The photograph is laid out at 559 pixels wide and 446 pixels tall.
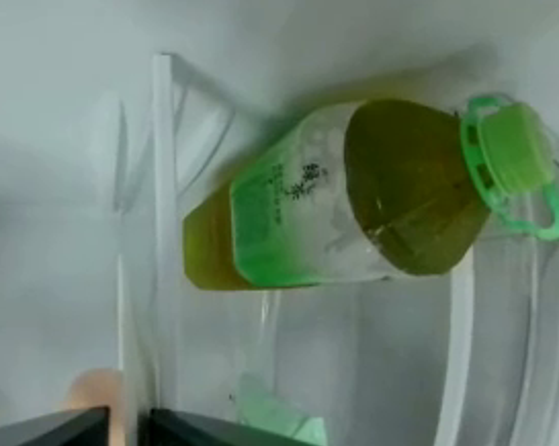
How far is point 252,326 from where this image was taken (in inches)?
15.49

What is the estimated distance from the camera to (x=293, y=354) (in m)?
0.414

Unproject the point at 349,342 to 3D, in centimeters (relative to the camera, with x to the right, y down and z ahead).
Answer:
(10.8, 16.7, 45.6)

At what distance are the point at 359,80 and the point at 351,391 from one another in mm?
426

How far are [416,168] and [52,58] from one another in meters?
0.154

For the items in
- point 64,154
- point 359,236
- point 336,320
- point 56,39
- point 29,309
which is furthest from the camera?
point 336,320

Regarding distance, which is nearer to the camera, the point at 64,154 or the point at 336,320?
the point at 64,154

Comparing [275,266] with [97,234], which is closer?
[275,266]

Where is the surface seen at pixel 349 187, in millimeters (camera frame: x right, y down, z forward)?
(29, -15, 137)

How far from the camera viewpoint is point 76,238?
317 mm

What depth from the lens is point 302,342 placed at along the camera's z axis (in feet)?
1.385

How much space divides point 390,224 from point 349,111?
54 millimetres

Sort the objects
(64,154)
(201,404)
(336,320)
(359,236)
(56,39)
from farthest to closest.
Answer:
(336,320) → (201,404) → (64,154) → (359,236) → (56,39)

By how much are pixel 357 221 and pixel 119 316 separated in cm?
30.9

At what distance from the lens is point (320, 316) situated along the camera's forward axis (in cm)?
44.0

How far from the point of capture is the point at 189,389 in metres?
0.348

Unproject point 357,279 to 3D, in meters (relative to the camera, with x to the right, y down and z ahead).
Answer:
(0.037, 0.025, 0.153)

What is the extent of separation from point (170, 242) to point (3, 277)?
1.039 ft

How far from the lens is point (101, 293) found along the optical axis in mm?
323

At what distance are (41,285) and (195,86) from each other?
0.309 m

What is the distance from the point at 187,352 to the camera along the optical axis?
354mm

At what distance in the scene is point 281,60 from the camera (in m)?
0.138

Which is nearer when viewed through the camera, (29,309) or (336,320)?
(29,309)
